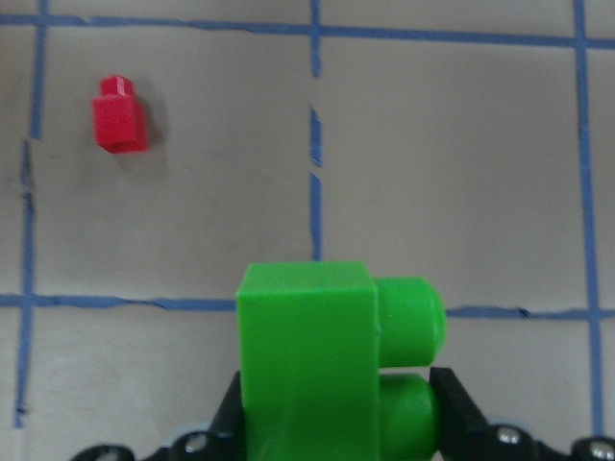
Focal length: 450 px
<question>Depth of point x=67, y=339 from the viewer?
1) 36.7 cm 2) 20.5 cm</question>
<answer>1</answer>
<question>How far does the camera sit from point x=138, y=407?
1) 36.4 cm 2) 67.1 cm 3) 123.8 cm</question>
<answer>1</answer>
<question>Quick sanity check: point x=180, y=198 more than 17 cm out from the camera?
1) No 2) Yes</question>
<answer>2</answer>
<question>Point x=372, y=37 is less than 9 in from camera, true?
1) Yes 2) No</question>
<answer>2</answer>
